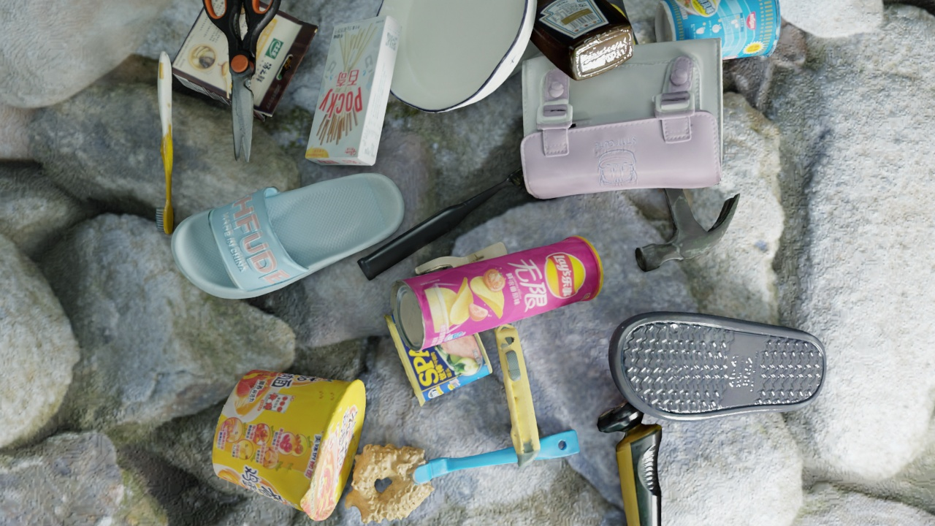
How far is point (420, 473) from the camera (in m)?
0.680
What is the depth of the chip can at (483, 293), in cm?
66.6
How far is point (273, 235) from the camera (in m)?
0.664
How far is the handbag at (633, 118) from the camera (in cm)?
69.3
